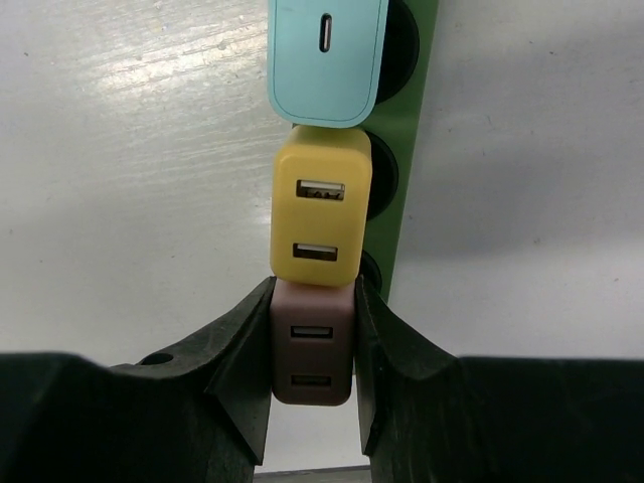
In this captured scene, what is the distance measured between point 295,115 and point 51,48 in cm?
12.6

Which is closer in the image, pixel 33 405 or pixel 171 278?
pixel 33 405

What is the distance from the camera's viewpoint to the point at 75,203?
17.3cm

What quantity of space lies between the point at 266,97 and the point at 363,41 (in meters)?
0.082

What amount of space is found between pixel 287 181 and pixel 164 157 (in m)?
0.093

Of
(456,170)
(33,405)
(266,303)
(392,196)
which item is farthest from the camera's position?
(456,170)

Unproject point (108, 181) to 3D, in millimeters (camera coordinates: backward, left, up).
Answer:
(-169, 96, 25)

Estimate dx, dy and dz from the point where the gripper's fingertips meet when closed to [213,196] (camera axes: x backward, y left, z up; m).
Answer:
(-0.021, 0.045, 0.037)

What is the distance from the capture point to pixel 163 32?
146mm

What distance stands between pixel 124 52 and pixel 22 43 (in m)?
0.039

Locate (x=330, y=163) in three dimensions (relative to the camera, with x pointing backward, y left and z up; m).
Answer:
(-0.092, 0.000, 0.018)

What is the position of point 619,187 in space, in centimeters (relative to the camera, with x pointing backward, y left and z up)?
(-16.2, -12.0, 2.2)

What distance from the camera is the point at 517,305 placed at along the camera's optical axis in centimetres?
18.5

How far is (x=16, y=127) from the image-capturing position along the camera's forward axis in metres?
0.161

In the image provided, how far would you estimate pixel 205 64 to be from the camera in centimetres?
15.0

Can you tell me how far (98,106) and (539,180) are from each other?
0.182 meters

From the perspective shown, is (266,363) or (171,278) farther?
(171,278)

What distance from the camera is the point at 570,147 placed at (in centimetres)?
15.7

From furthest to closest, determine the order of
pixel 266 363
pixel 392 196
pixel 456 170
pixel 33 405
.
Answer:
pixel 456 170 > pixel 392 196 > pixel 266 363 > pixel 33 405

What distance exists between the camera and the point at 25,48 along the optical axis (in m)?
0.150

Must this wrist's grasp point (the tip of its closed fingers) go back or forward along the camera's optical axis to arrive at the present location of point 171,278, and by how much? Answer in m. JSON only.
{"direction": "forward", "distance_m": 0.037}

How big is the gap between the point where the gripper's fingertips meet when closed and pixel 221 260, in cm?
5.6

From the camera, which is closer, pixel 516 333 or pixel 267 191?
pixel 267 191

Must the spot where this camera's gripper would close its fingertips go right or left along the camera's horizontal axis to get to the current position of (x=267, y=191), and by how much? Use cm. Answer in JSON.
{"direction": "left", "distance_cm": 2.1}

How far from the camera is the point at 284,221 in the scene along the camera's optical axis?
0.100 m

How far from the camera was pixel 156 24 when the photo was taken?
5.71 inches

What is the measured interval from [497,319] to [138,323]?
17.7 cm
